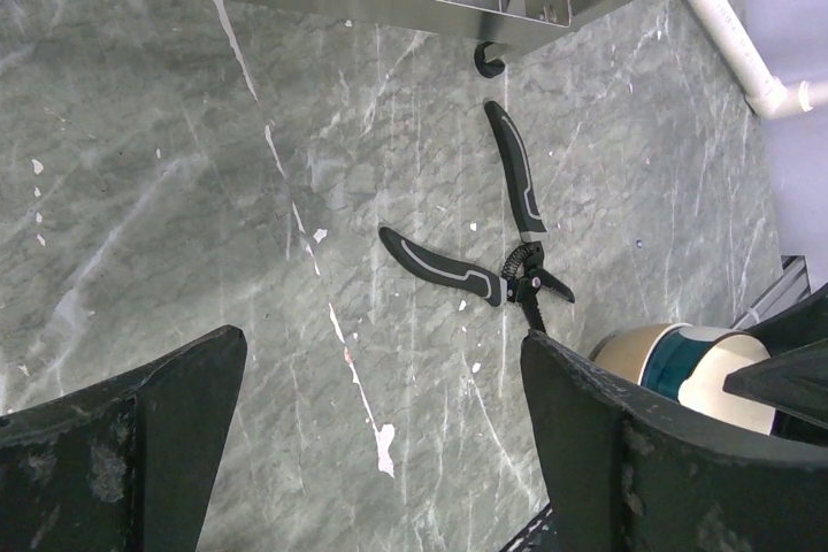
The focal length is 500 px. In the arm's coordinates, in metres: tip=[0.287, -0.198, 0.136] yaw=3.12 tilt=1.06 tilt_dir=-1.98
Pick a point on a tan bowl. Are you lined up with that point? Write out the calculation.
Tan bowl: at (620, 359)
Where the gripper would land if lowered straight down: (252, 323)
Error right in the picture: about 0.261 m
Error up in the picture: about -0.029 m
Picture right, in the arm's axes = (cos(yaw), sin(yaw)) = (cos(3.12), sin(3.12)) = (-1.000, 0.022)
Picture up, in the arm's axes = (-sin(yaw), cos(yaw)) = (-0.022, -1.000)
Move = error right * picture right + error up * picture up = 0.261 * (-1.000, 0.022) + (-0.029) * (-0.022, -1.000) = (-0.260, 0.035) m
New position = tip + move = (0.287, -0.198) + (-0.260, 0.035) = (0.027, -0.163) m
Distance to move = sqrt((-0.260)^2 + 0.035^2) = 0.262 m
Lined up (within 0.02 m)? 0.262 >= 0.02, so no
